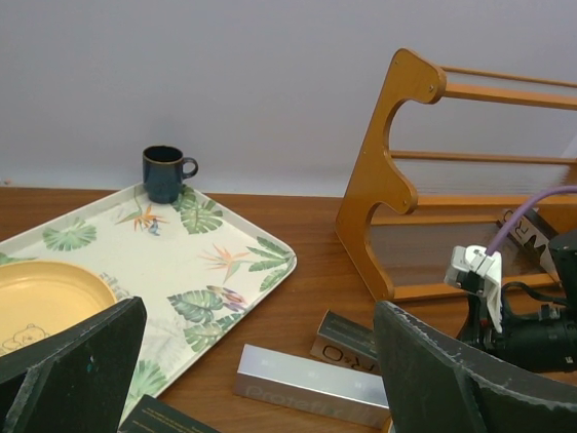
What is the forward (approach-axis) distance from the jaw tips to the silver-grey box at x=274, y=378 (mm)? ~92 mm
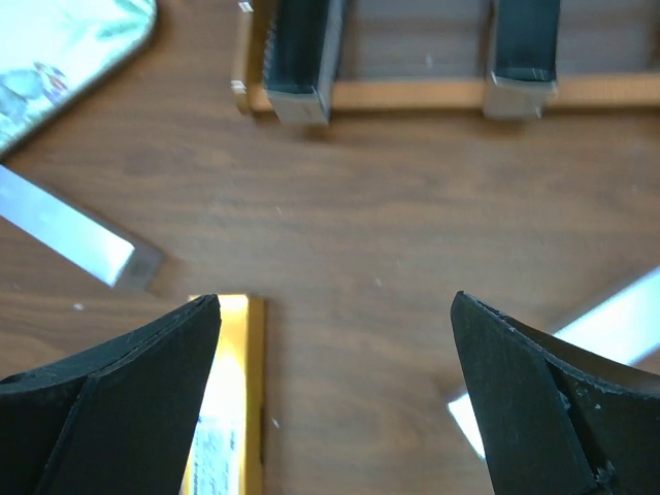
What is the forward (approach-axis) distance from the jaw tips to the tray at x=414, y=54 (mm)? ~275 mm
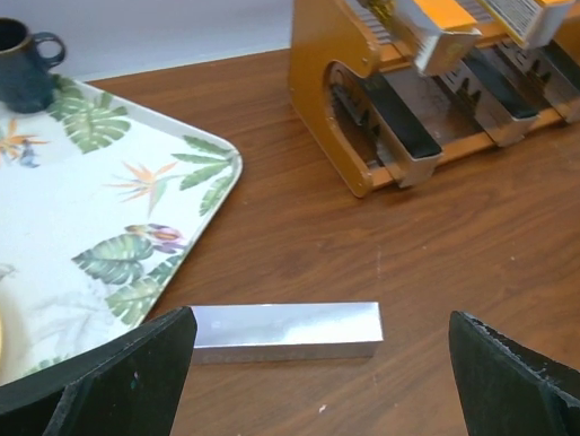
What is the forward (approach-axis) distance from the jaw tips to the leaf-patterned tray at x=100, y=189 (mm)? ~270 mm
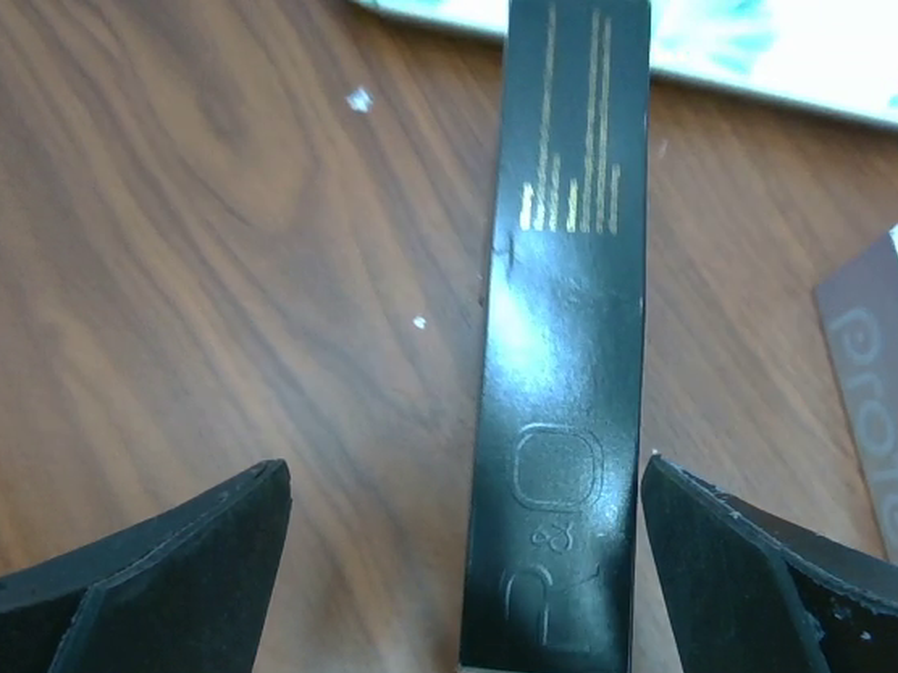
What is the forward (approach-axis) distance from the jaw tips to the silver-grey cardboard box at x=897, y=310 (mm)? ~43 mm
